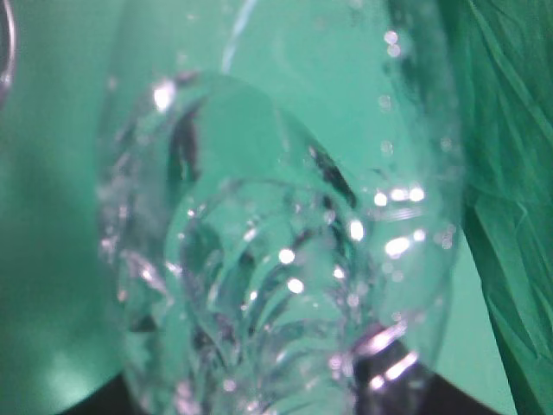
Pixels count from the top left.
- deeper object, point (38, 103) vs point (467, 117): Point (467, 117).
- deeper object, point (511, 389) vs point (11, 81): Point (511, 389).
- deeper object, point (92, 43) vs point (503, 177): Point (503, 177).
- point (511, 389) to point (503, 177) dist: 19 cm.
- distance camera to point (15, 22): 17 cm.
